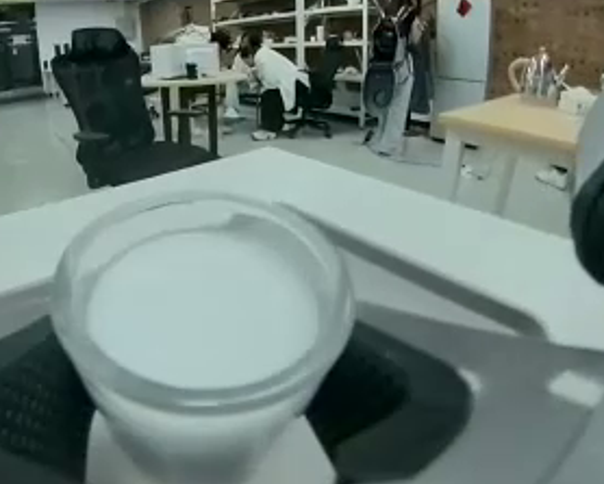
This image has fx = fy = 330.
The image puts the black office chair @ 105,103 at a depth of 1.23 meters.
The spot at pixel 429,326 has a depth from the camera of 0.21 meters.
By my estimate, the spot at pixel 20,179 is 1.95 meters from the camera.
